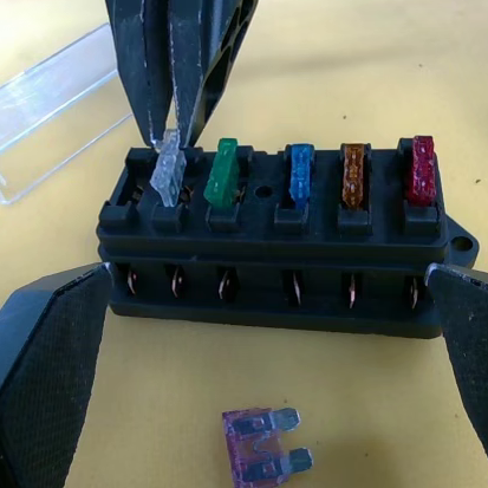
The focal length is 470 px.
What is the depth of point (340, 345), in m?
0.126
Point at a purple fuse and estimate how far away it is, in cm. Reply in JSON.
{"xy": [260, 463], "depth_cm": 10.5}
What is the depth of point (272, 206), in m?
0.121
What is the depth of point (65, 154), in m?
0.194
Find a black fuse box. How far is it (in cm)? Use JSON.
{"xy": [323, 266], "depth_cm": 11.5}
